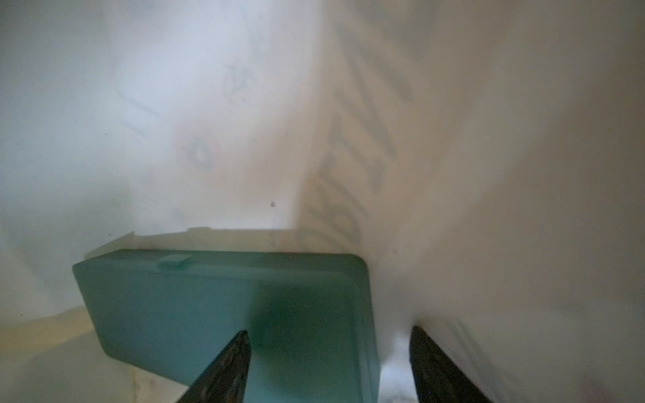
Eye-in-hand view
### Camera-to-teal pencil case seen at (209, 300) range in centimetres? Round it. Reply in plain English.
It's about 10 cm away.

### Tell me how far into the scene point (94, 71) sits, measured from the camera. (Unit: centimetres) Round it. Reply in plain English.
Point (94, 71) sits about 11 cm away.

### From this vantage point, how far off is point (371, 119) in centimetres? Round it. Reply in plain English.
Looks like 8 cm.

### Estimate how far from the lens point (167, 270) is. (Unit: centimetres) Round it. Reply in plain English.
10 cm or so.

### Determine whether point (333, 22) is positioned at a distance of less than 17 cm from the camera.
yes

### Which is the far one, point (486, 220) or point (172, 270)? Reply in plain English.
Point (172, 270).

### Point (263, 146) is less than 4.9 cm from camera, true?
no

